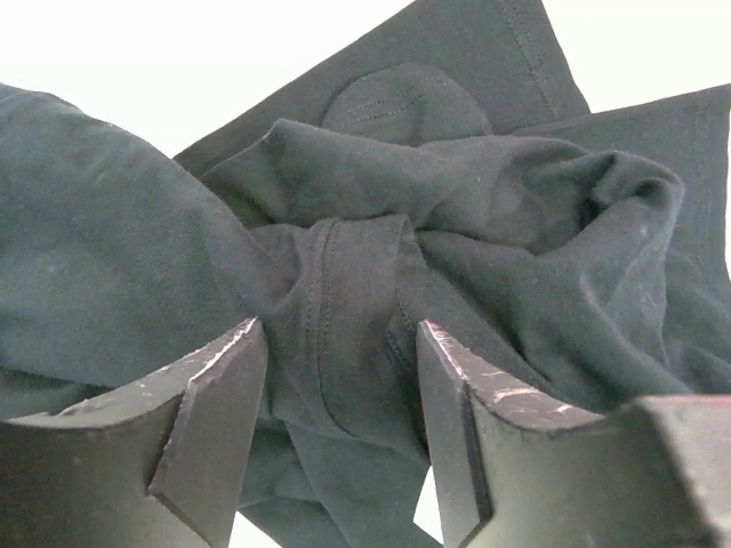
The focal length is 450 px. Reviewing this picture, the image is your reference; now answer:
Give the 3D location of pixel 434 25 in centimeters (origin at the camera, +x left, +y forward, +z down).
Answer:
(-3.6, 20.7, -11.8)

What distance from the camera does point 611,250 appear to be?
0.15 meters

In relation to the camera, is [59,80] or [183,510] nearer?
[183,510]

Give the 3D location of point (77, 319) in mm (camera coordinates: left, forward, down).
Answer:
(97, 153, 14)

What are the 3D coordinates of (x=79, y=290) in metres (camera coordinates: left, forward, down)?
(0.096, 0.154, 0.004)

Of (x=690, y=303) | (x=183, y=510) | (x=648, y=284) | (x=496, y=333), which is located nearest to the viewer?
(x=183, y=510)

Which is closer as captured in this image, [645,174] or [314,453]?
[645,174]

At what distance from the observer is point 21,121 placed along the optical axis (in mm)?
160

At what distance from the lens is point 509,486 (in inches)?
2.40

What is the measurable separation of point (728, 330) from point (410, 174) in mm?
200

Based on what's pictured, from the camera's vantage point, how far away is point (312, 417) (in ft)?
0.50

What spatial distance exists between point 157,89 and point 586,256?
0.19 meters

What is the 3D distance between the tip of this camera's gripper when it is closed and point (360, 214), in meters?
0.04

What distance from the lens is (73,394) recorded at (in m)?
0.17

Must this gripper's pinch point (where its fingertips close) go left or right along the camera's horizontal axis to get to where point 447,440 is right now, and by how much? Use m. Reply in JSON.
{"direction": "right", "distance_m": 0.026}

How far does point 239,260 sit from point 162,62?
11.3 cm

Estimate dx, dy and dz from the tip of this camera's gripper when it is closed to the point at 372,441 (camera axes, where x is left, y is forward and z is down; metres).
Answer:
(-0.011, 0.003, 0.039)

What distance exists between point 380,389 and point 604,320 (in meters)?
0.07

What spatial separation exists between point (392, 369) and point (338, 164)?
75mm

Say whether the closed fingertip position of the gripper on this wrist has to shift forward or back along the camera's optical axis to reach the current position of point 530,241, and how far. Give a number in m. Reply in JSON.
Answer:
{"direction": "forward", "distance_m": 0.021}

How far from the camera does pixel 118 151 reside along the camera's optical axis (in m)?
0.15

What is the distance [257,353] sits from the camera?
13.9cm

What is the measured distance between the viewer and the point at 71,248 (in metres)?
0.16

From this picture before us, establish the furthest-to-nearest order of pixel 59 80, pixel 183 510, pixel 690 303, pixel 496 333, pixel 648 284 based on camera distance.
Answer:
pixel 690 303
pixel 59 80
pixel 648 284
pixel 496 333
pixel 183 510

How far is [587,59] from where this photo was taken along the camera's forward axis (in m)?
0.22

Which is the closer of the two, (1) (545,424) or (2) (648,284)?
(1) (545,424)

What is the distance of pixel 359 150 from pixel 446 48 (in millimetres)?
90
